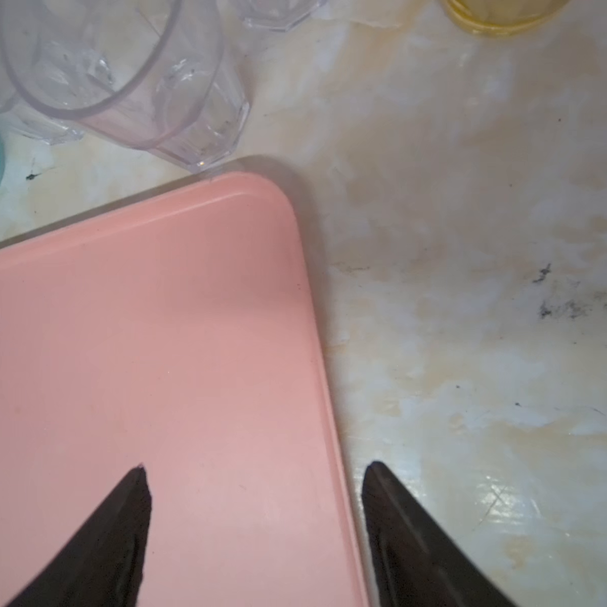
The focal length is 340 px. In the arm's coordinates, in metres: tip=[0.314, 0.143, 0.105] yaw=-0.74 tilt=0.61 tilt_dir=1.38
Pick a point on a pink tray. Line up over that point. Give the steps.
Pink tray: at (115, 344)
Spot straight below the gripper: (310, 398)
Offset right in the picture: about -0.126 m
Offset up in the picture: about 0.022 m
Picture right, in the arm's axes = (cos(yaw), sin(yaw)) = (cos(-0.74), sin(-0.74)) = (0.738, -0.674)
Picture up, in the arm's axes = (-sin(yaw), cos(yaw)) = (0.674, 0.738)
Move = offset right * picture right + offset up * picture up = -0.126 * (0.738, -0.674) + 0.022 * (0.674, 0.738) = (-0.078, 0.101) m
New position = tip + move = (0.314, 0.143) + (-0.078, 0.101) = (0.236, 0.244) m
Length of the move = sqrt((-0.078)^2 + 0.101^2) = 0.128 m
Already lined up (within 0.02 m)? 0.128 >= 0.02, so no
